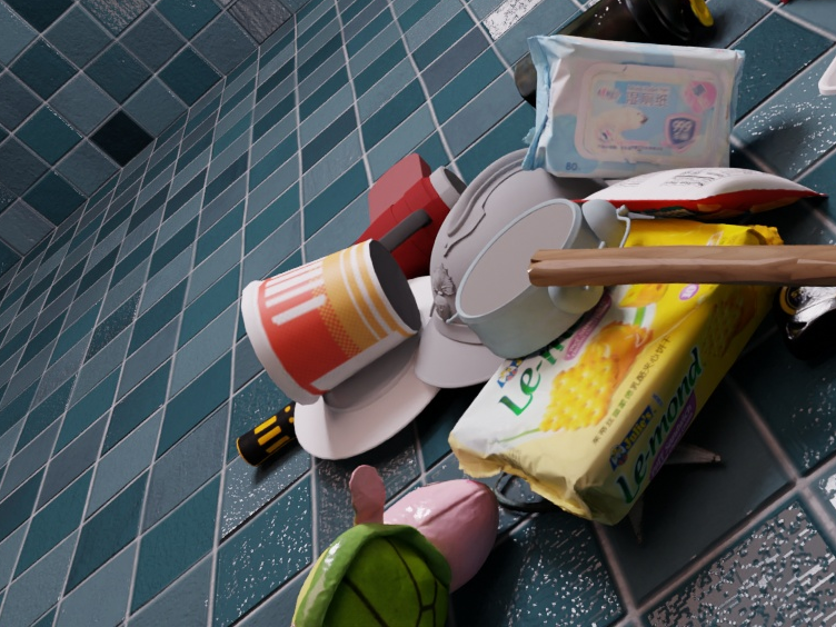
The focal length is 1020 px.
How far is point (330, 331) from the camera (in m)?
0.870
